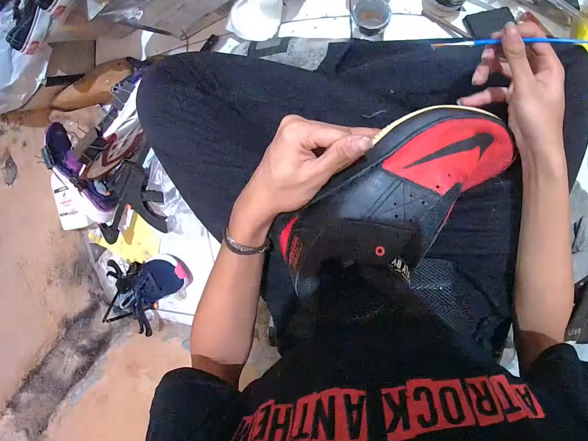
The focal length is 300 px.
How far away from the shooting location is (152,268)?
2.004 feet

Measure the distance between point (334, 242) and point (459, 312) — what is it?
161 mm

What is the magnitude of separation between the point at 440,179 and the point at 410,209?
0.041 metres

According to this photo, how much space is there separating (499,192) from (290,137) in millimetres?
240

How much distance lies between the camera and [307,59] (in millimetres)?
400

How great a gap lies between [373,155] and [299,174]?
70mm

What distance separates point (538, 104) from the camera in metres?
0.181

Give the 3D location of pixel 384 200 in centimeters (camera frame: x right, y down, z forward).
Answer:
(7.8, -1.8, 25.1)

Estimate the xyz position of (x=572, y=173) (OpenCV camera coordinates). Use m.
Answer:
(0.343, -0.069, 0.250)

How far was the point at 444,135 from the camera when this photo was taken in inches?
9.47

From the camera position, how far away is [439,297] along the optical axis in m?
0.267

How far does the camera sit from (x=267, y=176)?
0.868 feet

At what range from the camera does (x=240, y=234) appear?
0.965 feet

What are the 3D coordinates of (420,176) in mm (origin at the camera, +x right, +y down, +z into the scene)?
(111, -41, 248)

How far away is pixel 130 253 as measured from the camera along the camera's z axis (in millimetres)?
673

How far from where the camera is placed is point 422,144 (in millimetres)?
245
